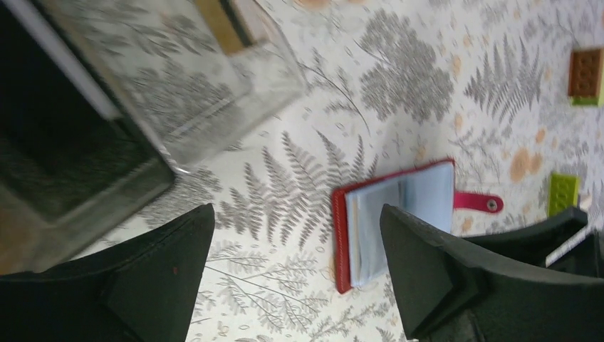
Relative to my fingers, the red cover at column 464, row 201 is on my right.
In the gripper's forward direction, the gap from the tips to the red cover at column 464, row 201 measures 11.7 centimeters.
